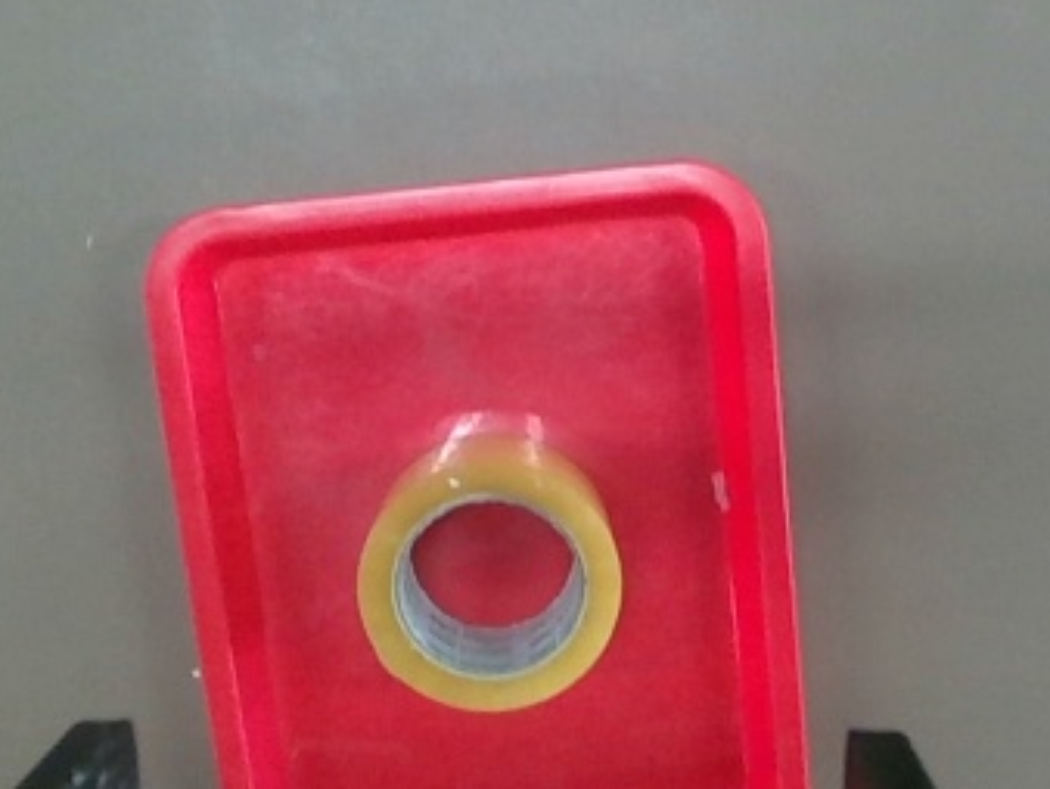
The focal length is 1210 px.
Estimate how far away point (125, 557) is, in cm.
55.4
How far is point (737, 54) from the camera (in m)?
0.536
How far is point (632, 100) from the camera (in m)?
0.536
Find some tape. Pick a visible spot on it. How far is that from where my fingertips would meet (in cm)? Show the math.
Where the fingertips would meet: at (503, 759), depth ≈ 16.4 cm
Tape: at (473, 666), depth ≈ 52.4 cm
Forward = object depth − fingertip depth = 52.4 − 16.4 = 36.0 cm
Right of the fingertips ≈ -3.7 cm
Down from the fingertips ≈ 9.1 cm
Distance = √(forward² + right² + down²) = √(36.0² + (-3.7)² + 9.1²) = 37.3 cm
